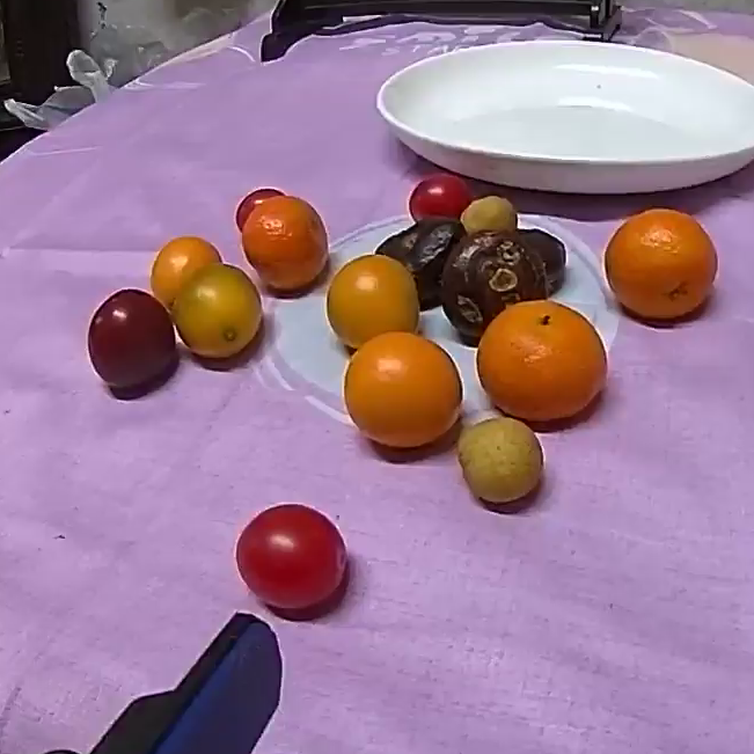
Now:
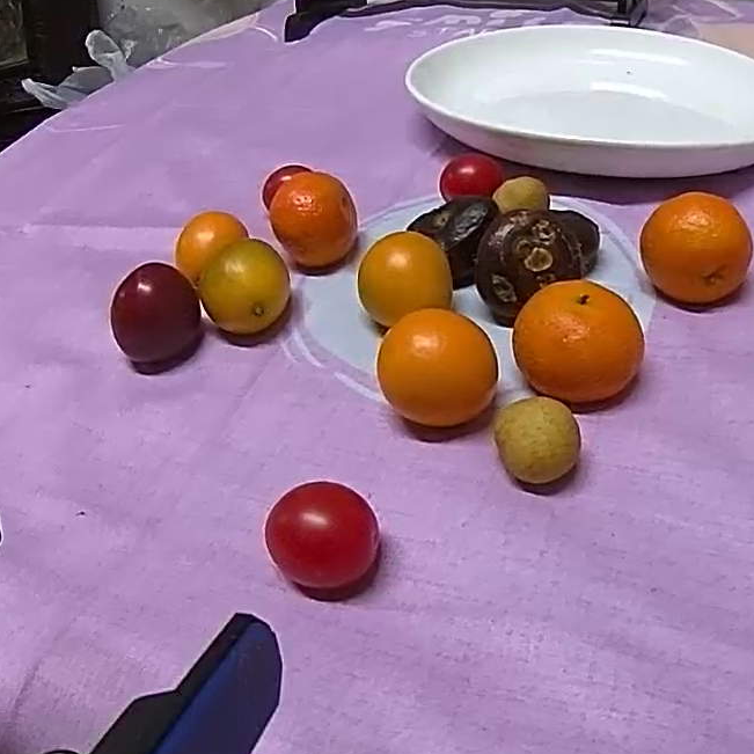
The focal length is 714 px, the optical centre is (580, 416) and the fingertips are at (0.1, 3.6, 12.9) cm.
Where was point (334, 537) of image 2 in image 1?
[302, 558]
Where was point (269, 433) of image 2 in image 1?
[238, 456]
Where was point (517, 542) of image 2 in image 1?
[478, 561]
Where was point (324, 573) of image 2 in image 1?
[293, 594]
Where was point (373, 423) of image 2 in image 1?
[340, 445]
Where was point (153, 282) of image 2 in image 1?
[128, 308]
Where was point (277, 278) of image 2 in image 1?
[248, 303]
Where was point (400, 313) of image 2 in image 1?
[366, 336]
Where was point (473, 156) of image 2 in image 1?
[442, 176]
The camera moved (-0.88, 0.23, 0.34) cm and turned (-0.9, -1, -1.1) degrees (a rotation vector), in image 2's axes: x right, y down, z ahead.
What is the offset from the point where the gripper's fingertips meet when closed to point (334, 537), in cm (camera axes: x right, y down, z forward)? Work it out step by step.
In image 1: (302, 558)
Lens distortion: too large to triangulate
Estimated depth ≈ 17.3 cm
Right of the camera ≈ -6.3 cm
Down from the camera ≈ 3.1 cm
Offset = (right, down, depth) - fingertips = (-6.3, 3.1, 17.3) - (0.1, 3.6, 12.9) = (-6.4, -0.5, 4.4) cm
Between the fingers? no
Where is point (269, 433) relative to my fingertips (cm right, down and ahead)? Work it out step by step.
In image 1: (238, 456)
Lens distortion: too large to triangulate
Estimated depth ≈ 22.5 cm
Right of the camera ≈ -10.5 cm
Down from the camera ≈ 0.6 cm
Offset = (right, down, depth) - fingertips = (-10.5, 0.6, 22.5) - (0.1, 3.6, 12.9) = (-10.6, -3.0, 9.6) cm
Between the fingers? no
